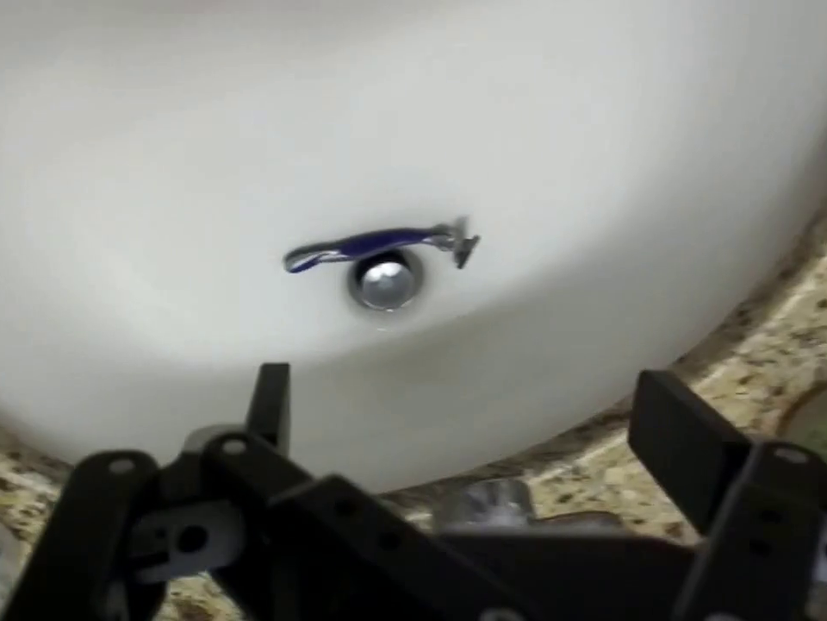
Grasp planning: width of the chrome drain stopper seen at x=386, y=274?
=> 5.1 centimeters.
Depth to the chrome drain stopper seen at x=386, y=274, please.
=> 43.4 centimeters.
